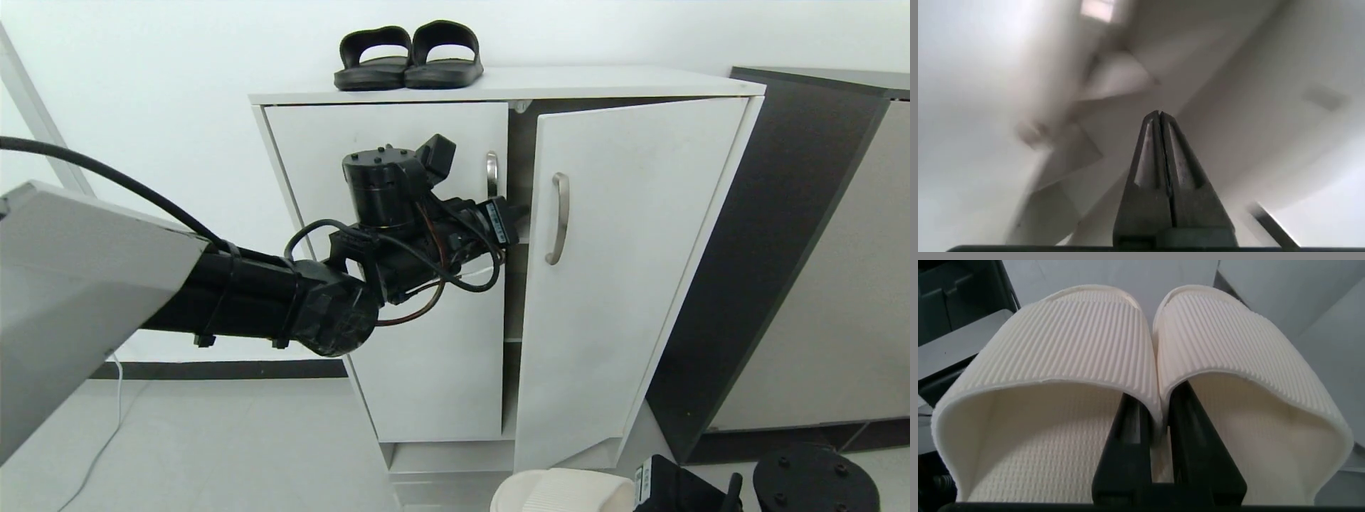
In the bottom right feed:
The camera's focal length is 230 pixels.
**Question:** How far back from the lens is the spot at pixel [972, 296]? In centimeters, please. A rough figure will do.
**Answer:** It's 35 centimeters away.

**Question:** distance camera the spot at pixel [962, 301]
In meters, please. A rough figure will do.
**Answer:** Depth: 0.35 meters.

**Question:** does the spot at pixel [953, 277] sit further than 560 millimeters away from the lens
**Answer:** no

